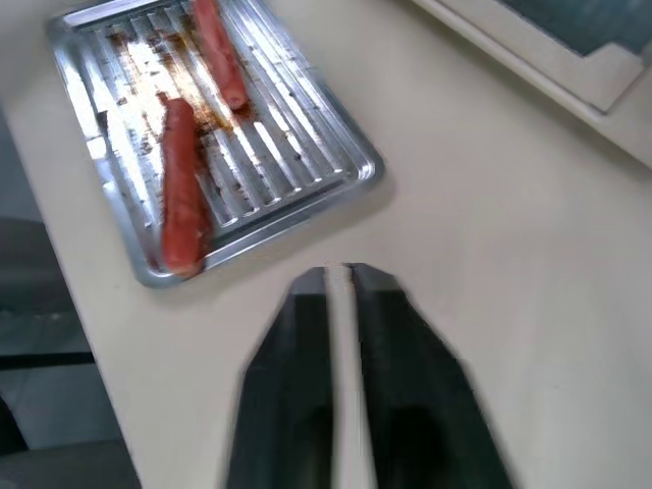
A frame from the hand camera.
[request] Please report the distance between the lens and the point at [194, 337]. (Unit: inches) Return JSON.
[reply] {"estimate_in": 7.7}
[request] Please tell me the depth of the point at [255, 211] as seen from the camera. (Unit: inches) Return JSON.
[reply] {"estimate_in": 8.9}
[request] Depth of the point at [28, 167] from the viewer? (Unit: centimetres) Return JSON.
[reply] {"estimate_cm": 24.6}
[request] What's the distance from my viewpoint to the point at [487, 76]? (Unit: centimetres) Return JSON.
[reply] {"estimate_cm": 25.9}
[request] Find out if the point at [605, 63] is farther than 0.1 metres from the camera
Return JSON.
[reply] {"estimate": true}
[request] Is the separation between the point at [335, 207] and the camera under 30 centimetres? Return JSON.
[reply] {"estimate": true}
